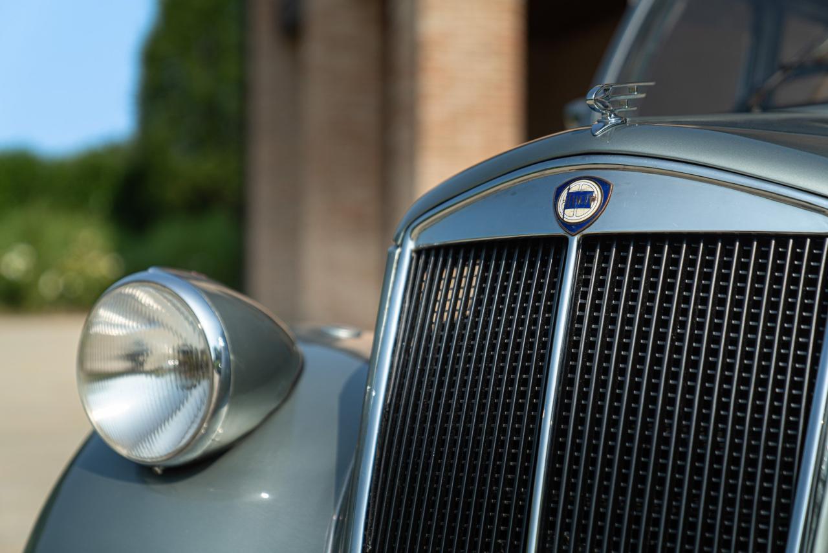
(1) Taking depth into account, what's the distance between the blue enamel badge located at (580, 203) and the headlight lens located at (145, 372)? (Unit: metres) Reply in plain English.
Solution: About 0.52 meters, straight-line.
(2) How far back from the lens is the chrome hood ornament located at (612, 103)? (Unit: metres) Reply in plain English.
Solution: The camera is 1.35 meters from the chrome hood ornament located at (612, 103).
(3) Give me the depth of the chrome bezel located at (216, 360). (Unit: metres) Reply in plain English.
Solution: Estimated at 1.43 meters.
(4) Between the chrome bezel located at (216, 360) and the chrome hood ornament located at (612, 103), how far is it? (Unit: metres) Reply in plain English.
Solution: roughly 0.51 meters
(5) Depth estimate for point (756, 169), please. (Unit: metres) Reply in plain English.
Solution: It's roughly 1.21 meters from the lens.
